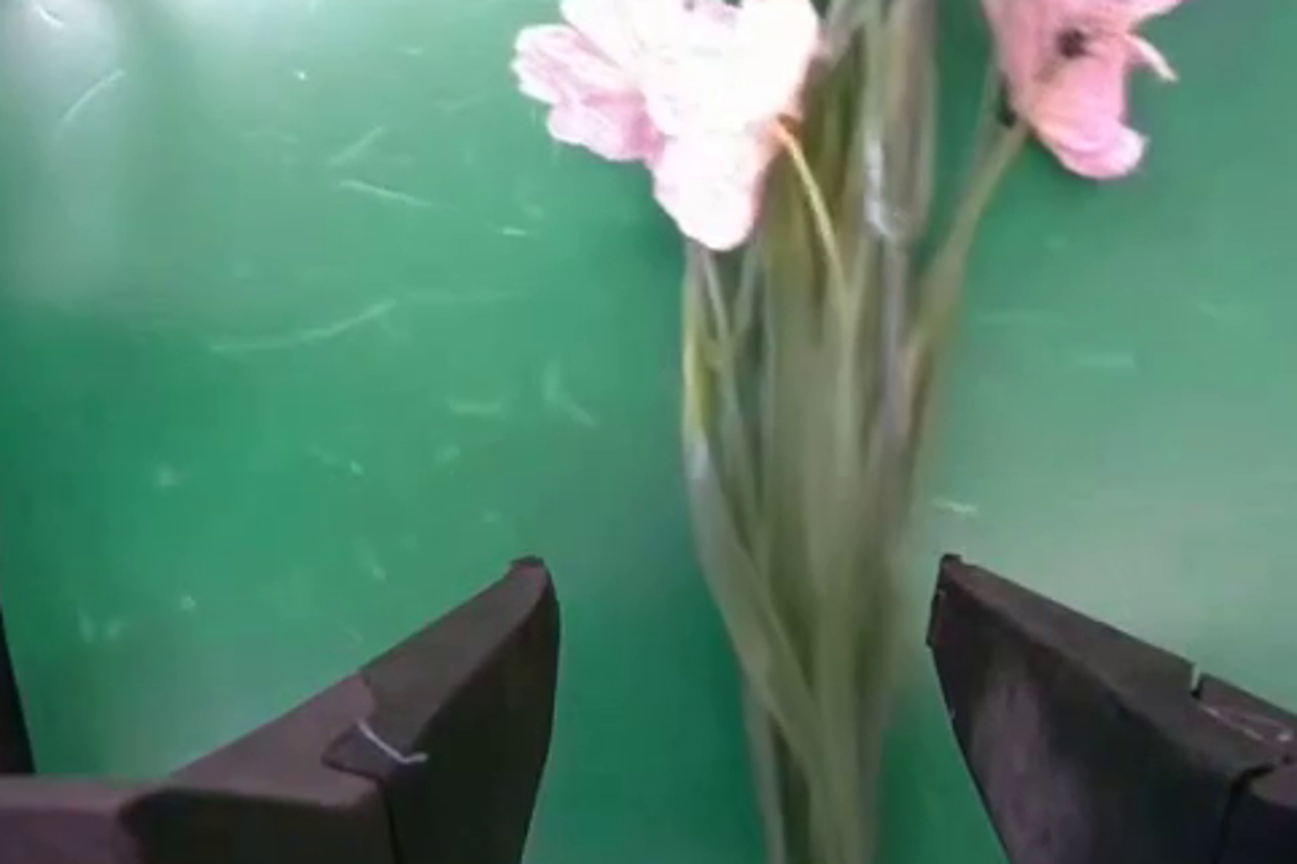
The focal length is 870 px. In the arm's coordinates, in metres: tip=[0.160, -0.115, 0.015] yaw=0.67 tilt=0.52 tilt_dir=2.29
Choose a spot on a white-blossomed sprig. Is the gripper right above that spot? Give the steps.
White-blossomed sprig: at (813, 493)
Spot straight below the gripper: (744, 598)
Error right in the image: about 0.011 m
Error up in the image: about 0.016 m
Image right, in the arm's axes = (cos(yaw), sin(yaw)) = (cos(0.67), sin(0.67)) = (0.784, 0.621)
Image up, in the arm's axes = (-sin(yaw), cos(yaw)) = (-0.621, 0.784)
Move = error right * image right + error up * image up = 0.011 * (0.784, 0.621) + 0.016 * (-0.621, 0.784) = (-0.001, 0.019) m
Target = tip + move = (0.160, -0.115) + (-0.001, 0.019) = (0.159, -0.096) m
Distance to move = sqrt((-0.001)^2 + 0.019^2) = 0.019 m
Lined up (within 0.02 m)? 0.019 < 0.02, so yes
